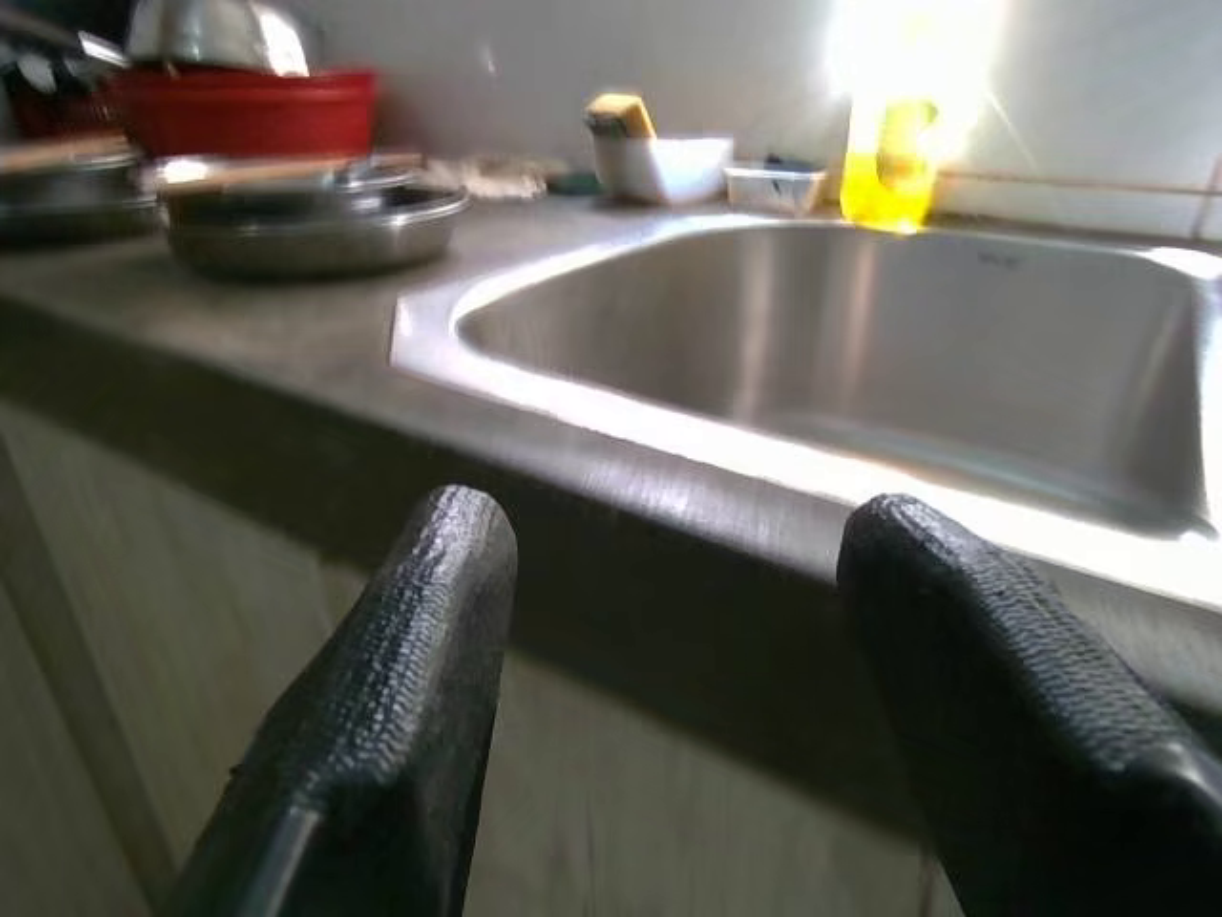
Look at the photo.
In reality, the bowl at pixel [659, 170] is 5 centimeters wide.
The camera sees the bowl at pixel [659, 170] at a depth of 65 centimeters.
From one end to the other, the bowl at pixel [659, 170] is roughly 11 centimeters.
